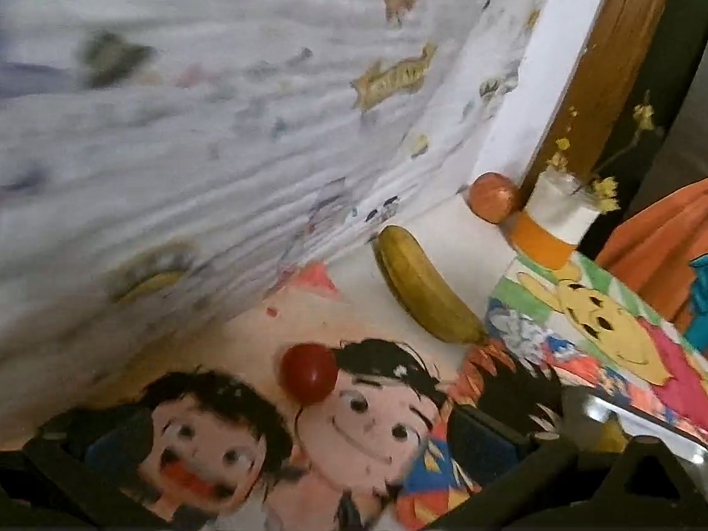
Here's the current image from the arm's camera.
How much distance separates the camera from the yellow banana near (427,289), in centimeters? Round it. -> Estimated at 32 centimeters.
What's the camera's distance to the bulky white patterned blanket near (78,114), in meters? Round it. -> That's 0.09 meters.
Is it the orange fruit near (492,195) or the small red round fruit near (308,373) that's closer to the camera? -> The small red round fruit is in front.
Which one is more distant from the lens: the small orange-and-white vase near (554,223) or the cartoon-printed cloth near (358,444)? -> The small orange-and-white vase, by depth.
